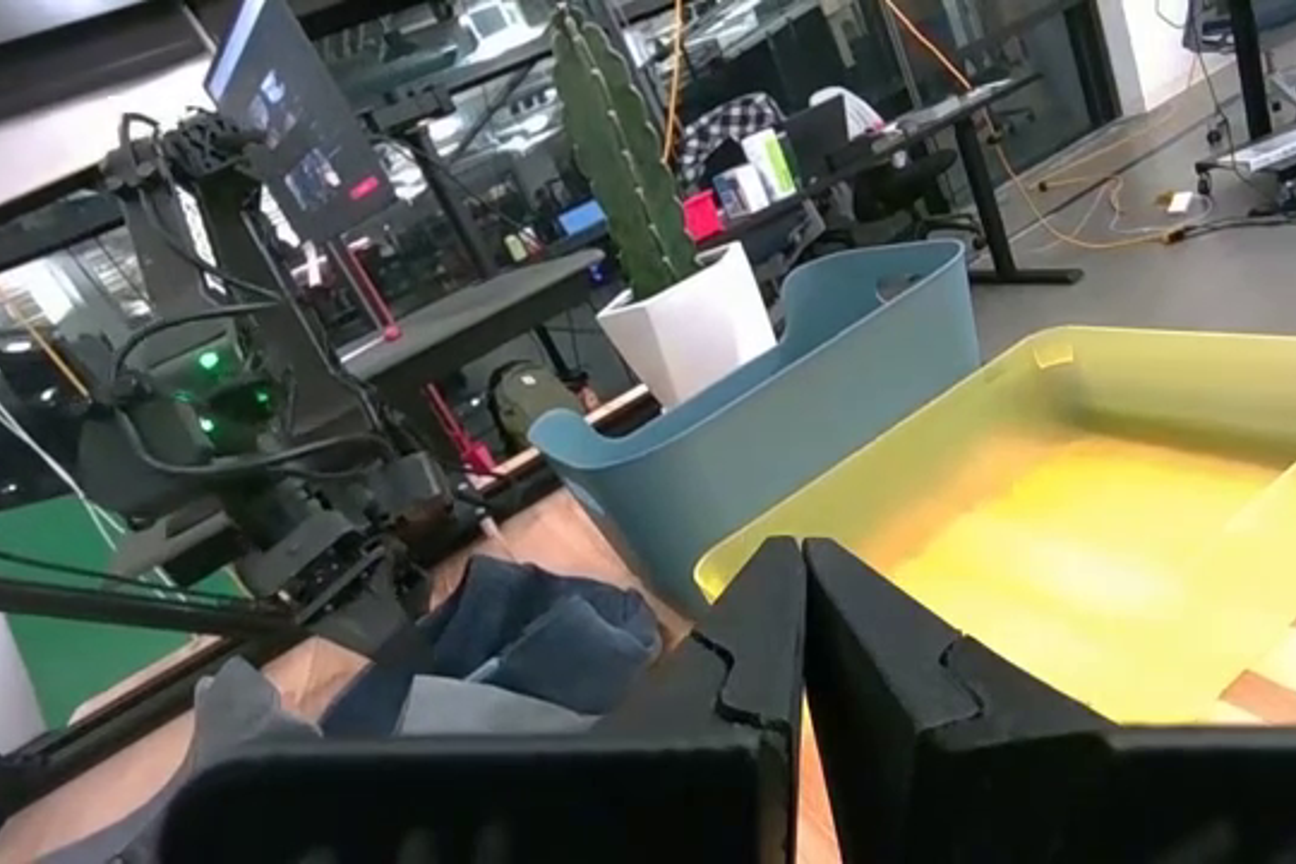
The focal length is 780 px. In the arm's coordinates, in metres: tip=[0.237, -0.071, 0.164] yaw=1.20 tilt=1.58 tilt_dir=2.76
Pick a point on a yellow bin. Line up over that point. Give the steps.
Yellow bin: pixel (1155, 519)
Where the gripper would land: below the image
Error right in the image: about 0.125 m
Error up in the image: about 0.235 m
Image right, in the arm's axes = (cos(yaw), sin(yaw)) = (cos(1.20), sin(1.20)) = (0.362, 0.932)
Image up, in the arm's axes = (-sin(yaw), cos(yaw)) = (-0.932, 0.362)
Move = error right * image right + error up * image up = 0.125 * (0.362, 0.932) + 0.235 * (-0.932, 0.362) = (-0.174, 0.202) m
Goal = tip + move = (0.237, -0.071) + (-0.174, 0.202) = (0.063, 0.131) m
Length of the move = sqrt((-0.174)^2 + 0.202^2) = 0.267 m
Already lined up (within 0.02 m)? 0.267 >= 0.02, so no
